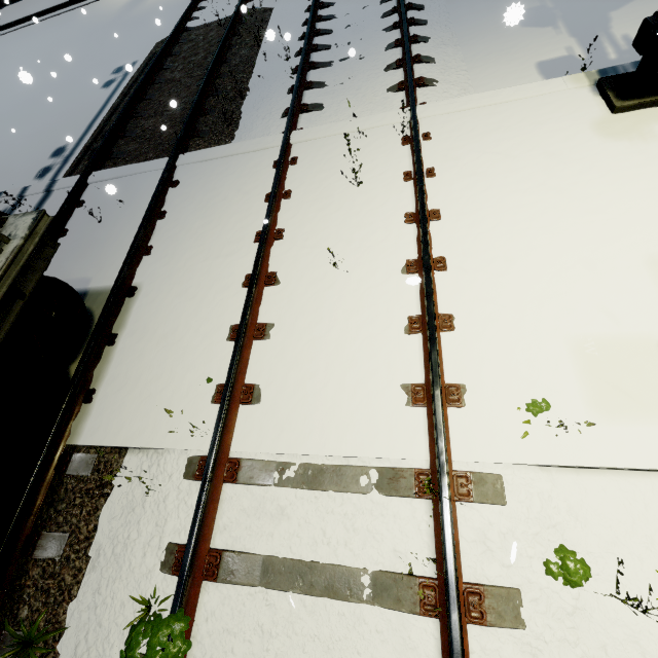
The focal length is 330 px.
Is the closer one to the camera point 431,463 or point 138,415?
point 431,463

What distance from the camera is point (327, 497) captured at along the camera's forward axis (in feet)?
9.67

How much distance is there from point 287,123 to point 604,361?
18.6 feet

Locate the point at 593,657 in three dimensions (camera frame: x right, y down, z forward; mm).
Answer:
(1752, 2174, 2178)

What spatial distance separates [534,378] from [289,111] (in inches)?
228

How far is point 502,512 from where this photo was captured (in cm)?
260

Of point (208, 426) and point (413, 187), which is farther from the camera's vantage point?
point (413, 187)

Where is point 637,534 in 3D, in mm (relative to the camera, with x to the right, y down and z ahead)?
(2272, 1509, 2420)

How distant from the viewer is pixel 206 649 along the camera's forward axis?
262 cm

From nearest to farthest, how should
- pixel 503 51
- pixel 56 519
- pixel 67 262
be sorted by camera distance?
pixel 56 519 → pixel 67 262 → pixel 503 51

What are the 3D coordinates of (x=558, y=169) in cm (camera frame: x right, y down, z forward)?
(281, -196, 402)

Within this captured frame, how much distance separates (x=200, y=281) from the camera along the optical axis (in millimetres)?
4547

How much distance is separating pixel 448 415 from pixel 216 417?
7.71 ft

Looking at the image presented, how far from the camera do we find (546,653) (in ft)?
7.20

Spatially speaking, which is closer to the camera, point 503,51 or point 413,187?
point 413,187

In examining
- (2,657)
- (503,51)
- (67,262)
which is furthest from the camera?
(503,51)

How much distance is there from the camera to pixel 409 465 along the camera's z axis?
289 centimetres

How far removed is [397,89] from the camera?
5.71 m

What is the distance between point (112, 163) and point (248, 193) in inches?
157

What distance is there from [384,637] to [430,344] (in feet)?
7.52

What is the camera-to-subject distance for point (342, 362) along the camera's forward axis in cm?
346

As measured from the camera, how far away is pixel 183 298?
14.7 ft

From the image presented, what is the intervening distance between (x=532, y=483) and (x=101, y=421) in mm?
4462
